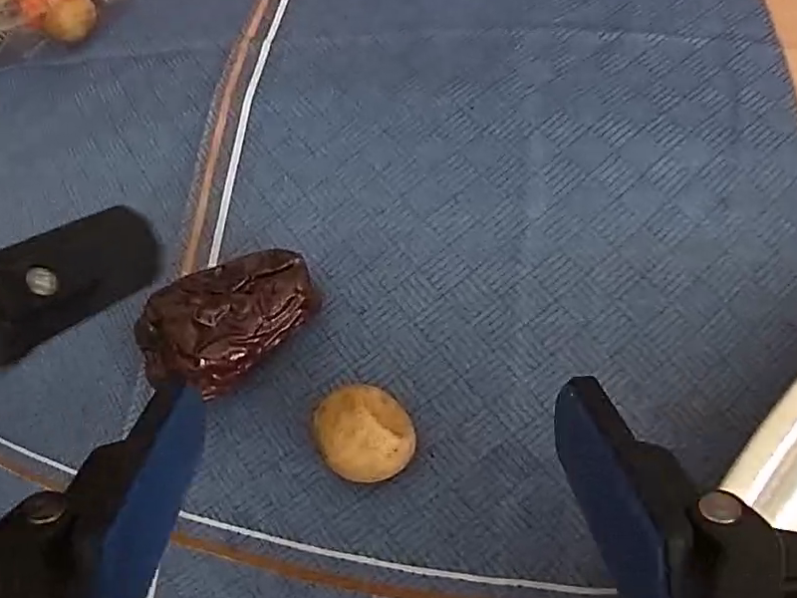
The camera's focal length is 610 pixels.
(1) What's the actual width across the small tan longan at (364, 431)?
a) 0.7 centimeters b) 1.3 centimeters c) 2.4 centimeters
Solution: c
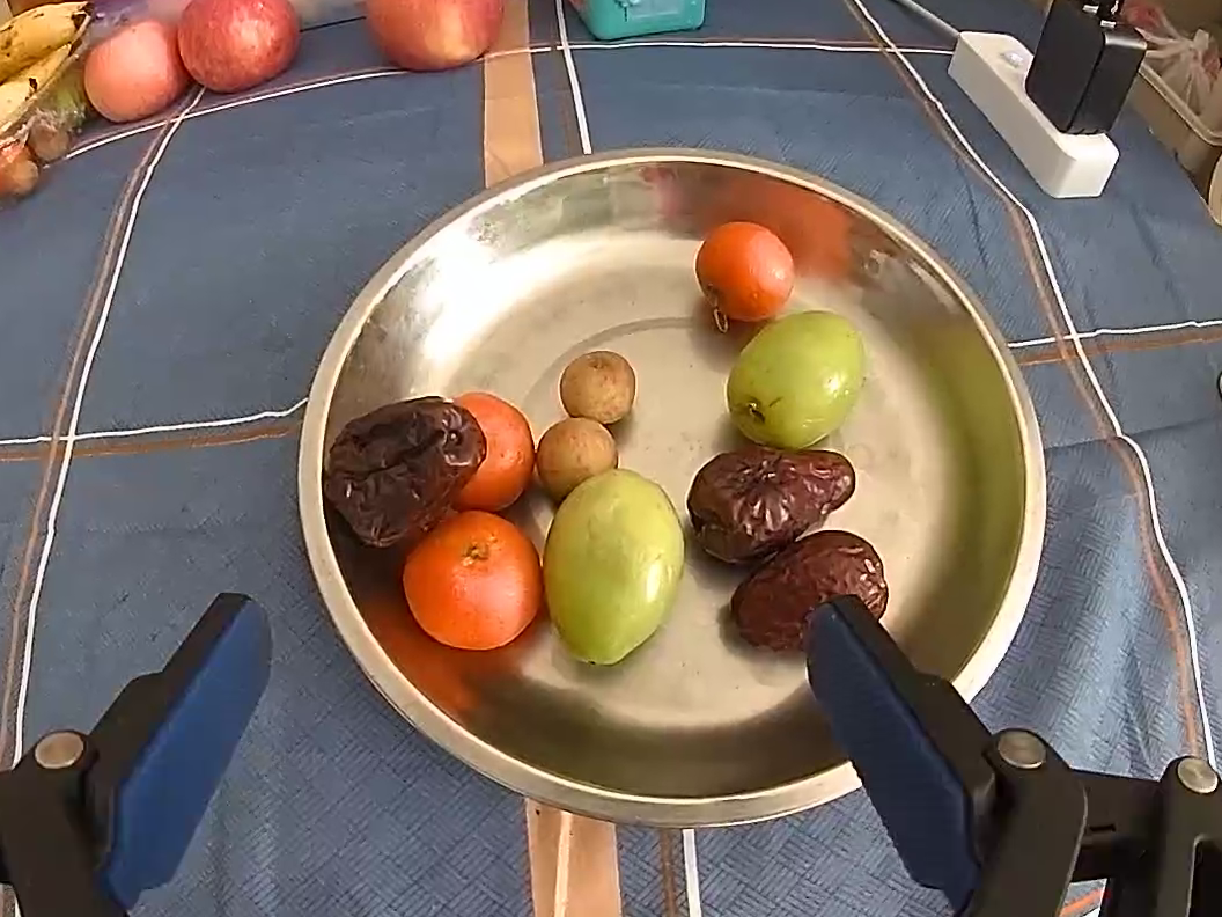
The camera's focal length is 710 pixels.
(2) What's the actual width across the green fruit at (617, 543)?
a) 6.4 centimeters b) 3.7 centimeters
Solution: b
